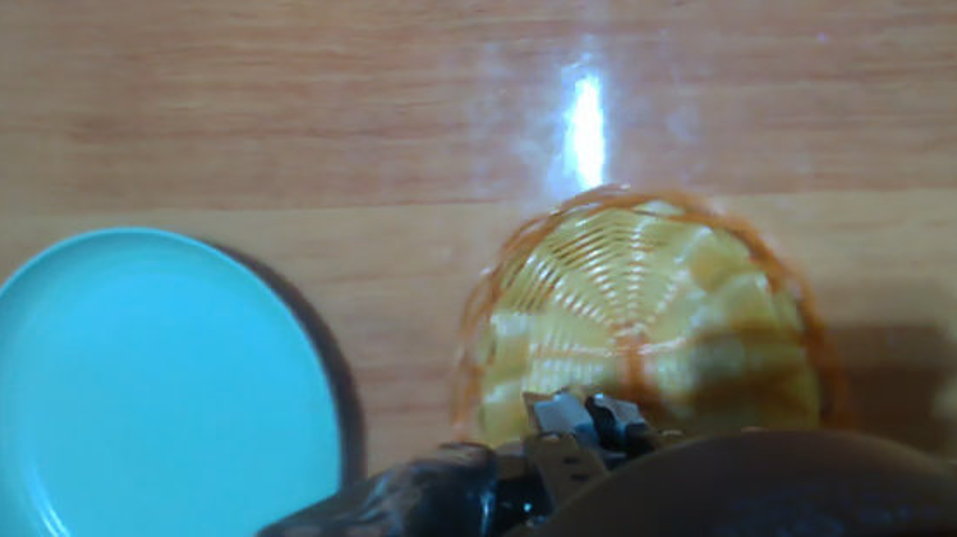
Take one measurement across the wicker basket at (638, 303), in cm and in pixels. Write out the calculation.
True span ≈ 12.9 cm
Opposite edges: (464, 320), (811, 303)
Span in pixels = √((811 − 464)² + (320 − 303)²) = 347 px
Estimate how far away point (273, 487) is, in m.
0.370
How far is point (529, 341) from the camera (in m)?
0.331
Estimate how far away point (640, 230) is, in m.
0.312
